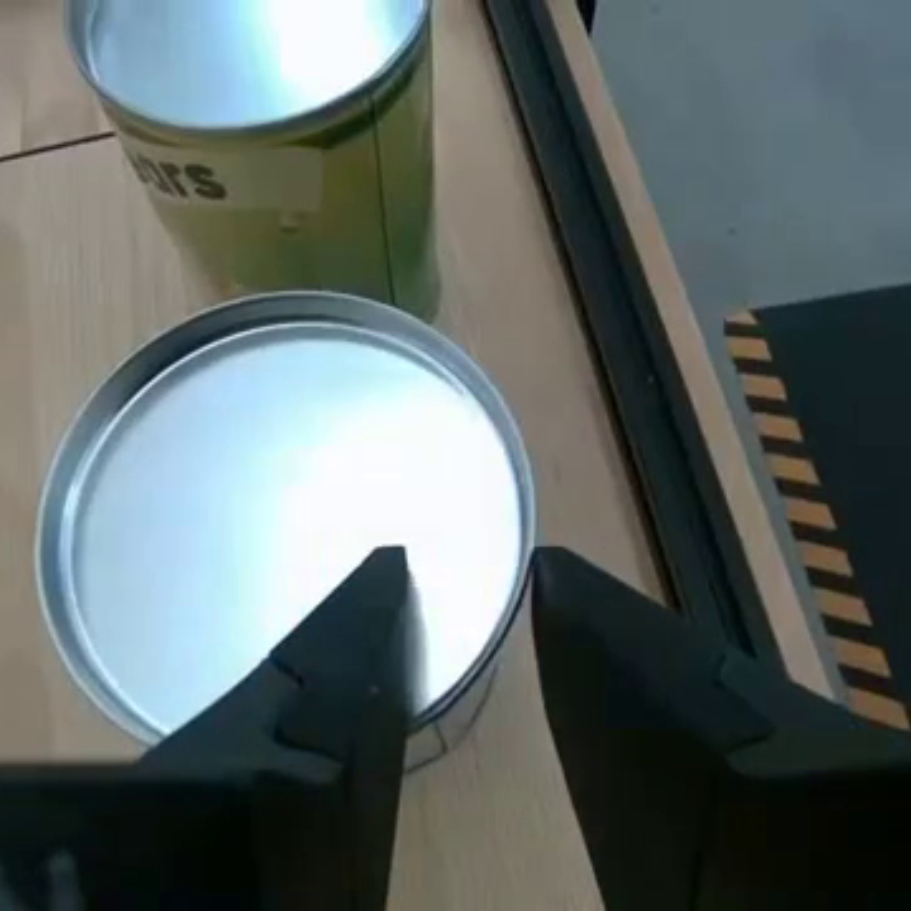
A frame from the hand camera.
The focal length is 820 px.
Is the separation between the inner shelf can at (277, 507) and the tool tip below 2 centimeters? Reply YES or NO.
NO
